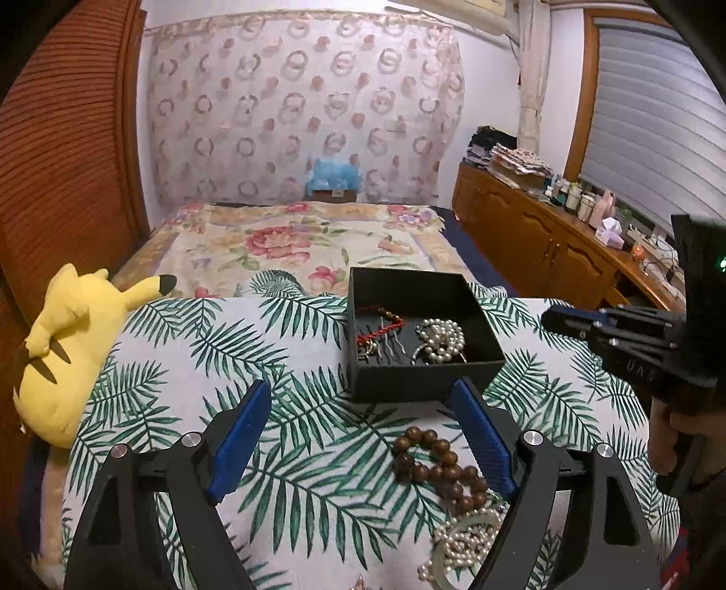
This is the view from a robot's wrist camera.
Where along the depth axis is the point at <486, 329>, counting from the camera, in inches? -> Looks like 9.7 in.
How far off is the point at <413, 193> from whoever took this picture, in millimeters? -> Somewhere near 1988 mm.
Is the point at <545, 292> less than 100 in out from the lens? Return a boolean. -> true
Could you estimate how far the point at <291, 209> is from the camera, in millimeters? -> Depth: 1253 mm.
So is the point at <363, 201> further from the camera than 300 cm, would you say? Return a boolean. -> false
